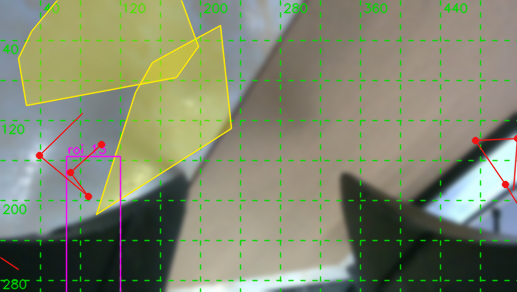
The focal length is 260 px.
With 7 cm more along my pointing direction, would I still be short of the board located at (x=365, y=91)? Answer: Nope.
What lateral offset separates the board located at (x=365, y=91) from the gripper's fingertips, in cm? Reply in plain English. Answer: To line the gripper up with the board located at (x=365, y=91), it needs to move 6.2 cm right.
